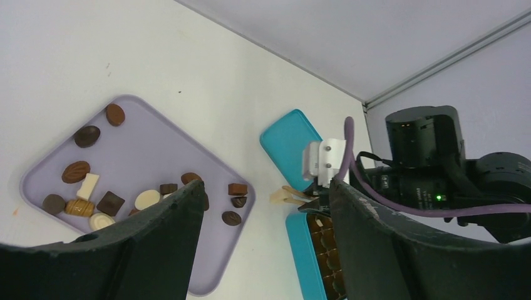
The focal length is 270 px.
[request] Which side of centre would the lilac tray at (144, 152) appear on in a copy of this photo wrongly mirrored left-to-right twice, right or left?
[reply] left
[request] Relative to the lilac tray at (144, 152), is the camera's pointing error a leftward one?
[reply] no
